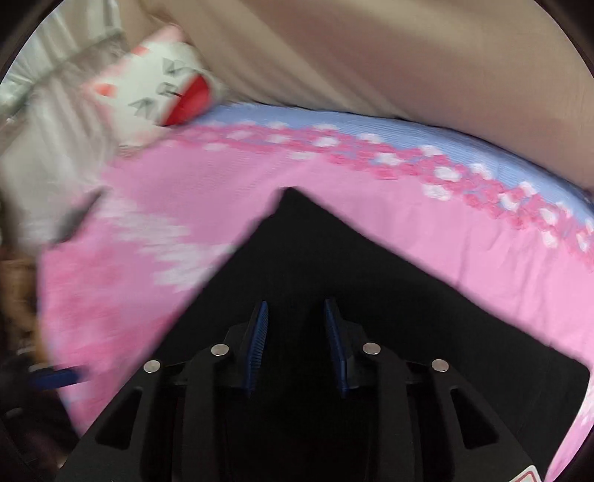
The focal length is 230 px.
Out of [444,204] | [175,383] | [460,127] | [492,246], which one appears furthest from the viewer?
[460,127]

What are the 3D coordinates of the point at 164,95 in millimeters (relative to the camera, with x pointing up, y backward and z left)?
(396, -411, 346)

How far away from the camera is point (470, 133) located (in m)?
0.284

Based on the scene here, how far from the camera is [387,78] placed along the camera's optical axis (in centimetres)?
27.6

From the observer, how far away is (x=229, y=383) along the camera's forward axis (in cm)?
6.4

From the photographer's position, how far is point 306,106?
0.446 metres

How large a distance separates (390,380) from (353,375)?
1.5 centimetres

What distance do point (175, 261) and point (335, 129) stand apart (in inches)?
13.70

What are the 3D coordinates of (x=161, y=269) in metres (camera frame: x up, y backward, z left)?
(-0.024, -0.232, 0.161)

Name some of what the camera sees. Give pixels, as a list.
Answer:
- pants [297,252]

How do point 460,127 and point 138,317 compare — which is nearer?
point 138,317

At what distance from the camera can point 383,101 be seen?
1.096 ft

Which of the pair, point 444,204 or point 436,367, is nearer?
point 436,367

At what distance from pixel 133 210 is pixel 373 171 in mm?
399

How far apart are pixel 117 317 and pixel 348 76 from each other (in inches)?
20.07

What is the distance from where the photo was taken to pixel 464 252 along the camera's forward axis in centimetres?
18.9

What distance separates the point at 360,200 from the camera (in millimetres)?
253

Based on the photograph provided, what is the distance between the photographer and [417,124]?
354 mm
